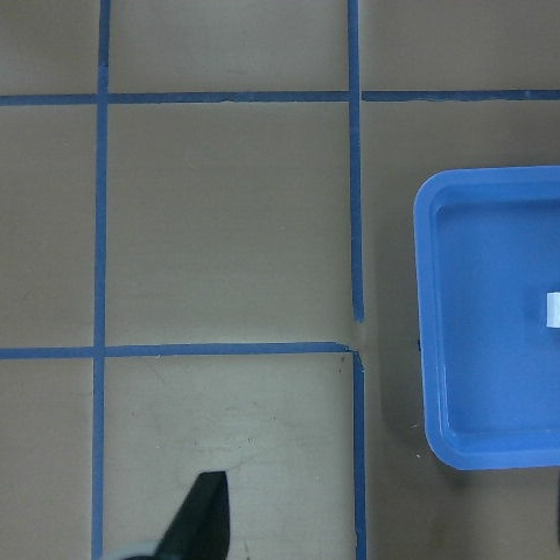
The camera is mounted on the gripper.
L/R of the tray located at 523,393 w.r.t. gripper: right
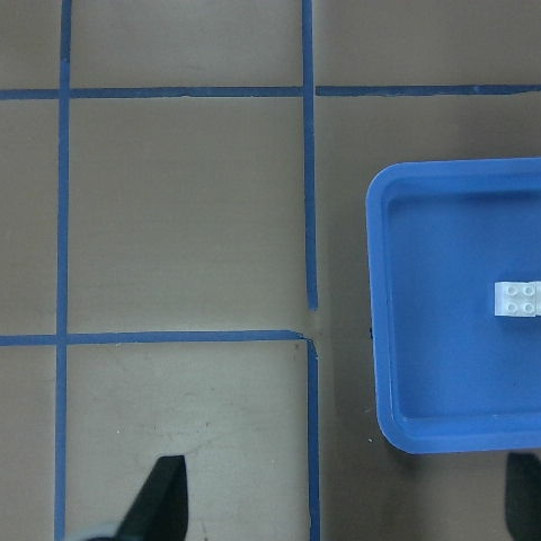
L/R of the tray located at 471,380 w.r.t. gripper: right
